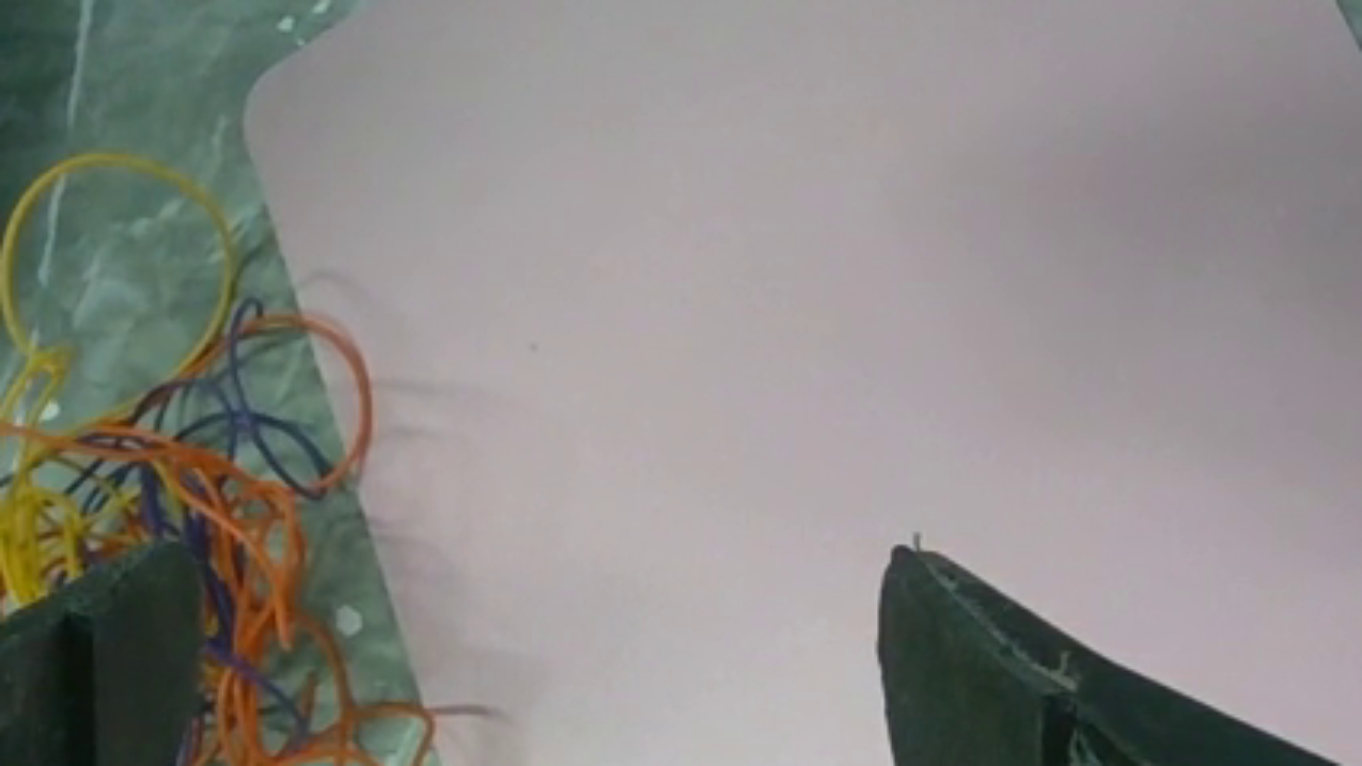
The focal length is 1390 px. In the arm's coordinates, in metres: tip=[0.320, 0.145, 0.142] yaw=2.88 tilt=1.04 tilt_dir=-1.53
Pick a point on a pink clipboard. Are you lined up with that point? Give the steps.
Pink clipboard: at (860, 216)
Going straight down, the gripper lands at: (874, 559)
Offset right in the image ≈ -0.001 m
Offset up in the image ≈ 0.067 m
Image right, in the arm's axes = (cos(yaw), sin(yaw)) = (cos(2.88), sin(2.88)) = (-0.966, 0.259)
Image up, in the arm's axes = (-sin(yaw), cos(yaw)) = (-0.259, -0.966)
Move = offset right · image right + offset up · image up = -0.001 · (-0.966, 0.259) + 0.067 · (-0.259, -0.966) = (-0.016, -0.065) m
Target = tip + move = (0.320, 0.145) + (-0.016, -0.065) = (0.304, 0.080) m
Distance to move = √((-0.016)² + (-0.065)²) = 0.067 m
Lined up (within 0.02 m)? 0.067 ≥ 0.02, so no
